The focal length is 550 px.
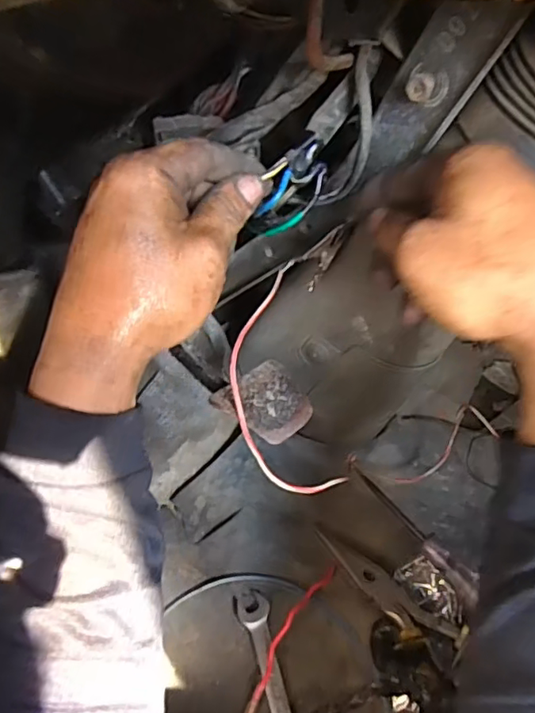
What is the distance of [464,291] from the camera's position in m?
0.215

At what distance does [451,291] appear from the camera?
0.219m

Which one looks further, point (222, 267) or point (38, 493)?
point (222, 267)

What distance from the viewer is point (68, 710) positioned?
24.1 cm

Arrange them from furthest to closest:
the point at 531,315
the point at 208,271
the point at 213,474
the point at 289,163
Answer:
the point at 213,474 > the point at 289,163 > the point at 208,271 > the point at 531,315

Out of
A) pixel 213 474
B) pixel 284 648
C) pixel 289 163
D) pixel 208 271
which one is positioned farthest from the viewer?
pixel 213 474

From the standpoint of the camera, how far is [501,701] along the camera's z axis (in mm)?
207

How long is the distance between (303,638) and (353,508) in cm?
10.5

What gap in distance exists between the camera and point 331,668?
1.202ft

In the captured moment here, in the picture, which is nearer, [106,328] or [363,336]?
[106,328]

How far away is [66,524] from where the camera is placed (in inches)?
9.61

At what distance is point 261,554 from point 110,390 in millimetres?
220

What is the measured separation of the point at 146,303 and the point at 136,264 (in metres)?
0.018

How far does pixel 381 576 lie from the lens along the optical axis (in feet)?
1.308

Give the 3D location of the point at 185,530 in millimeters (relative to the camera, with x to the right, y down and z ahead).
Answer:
(-62, 132, 430)

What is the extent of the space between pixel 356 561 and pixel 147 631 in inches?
7.04

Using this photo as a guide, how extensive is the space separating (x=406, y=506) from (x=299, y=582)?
11.6cm

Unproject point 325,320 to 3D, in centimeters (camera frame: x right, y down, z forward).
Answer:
(4.3, -2.7, 40.9)

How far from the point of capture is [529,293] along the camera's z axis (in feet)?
0.652

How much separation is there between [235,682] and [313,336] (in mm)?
237

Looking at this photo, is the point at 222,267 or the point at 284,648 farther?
the point at 284,648

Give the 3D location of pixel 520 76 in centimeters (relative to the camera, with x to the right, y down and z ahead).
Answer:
(11.9, -13.2, 25.3)

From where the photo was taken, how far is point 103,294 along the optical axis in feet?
0.798
